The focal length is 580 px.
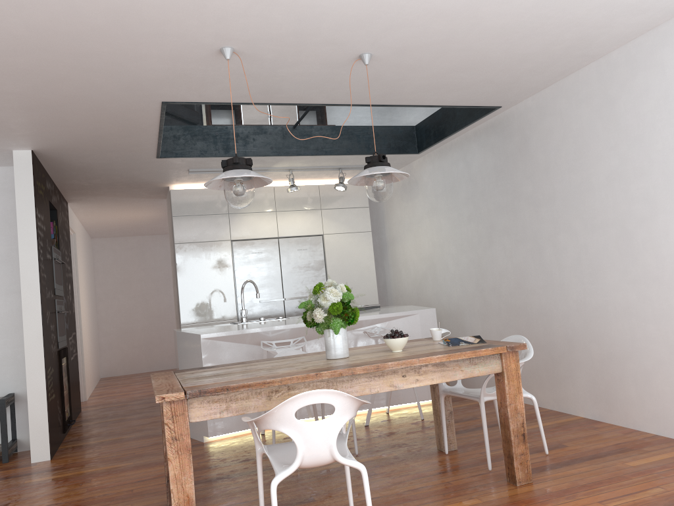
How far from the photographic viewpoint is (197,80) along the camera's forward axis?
3661 millimetres

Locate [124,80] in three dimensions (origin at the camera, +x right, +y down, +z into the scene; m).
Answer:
(-1.30, -1.05, 3.56)

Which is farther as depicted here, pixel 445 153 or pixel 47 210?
pixel 445 153

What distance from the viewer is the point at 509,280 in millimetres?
5100

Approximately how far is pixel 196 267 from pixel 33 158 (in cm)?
223

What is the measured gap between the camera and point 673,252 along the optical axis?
3522 millimetres

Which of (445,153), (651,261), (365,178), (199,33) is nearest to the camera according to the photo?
(199,33)

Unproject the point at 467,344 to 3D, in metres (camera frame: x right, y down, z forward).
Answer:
(0.74, 0.52, 3.32)

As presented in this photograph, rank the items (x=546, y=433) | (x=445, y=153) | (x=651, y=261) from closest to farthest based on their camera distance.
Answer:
(x=651, y=261) → (x=546, y=433) → (x=445, y=153)

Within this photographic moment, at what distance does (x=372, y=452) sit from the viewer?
3.95 m

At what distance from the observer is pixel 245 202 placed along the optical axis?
3147mm

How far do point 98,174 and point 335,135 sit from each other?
241cm

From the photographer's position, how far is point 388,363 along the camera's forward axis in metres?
2.85

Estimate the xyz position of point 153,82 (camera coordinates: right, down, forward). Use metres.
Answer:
(-1.14, -1.06, 3.63)

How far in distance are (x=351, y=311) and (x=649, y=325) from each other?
6.49ft

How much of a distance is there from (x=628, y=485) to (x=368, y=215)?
4.84m

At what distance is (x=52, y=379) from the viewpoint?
16.3 feet

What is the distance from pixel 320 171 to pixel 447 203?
1.58 metres

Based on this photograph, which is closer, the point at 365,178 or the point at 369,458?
the point at 365,178

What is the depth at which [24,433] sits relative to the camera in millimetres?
5067

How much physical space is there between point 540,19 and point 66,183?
4.91 metres

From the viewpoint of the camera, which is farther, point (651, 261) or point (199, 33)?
point (651, 261)

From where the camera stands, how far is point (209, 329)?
5008 millimetres
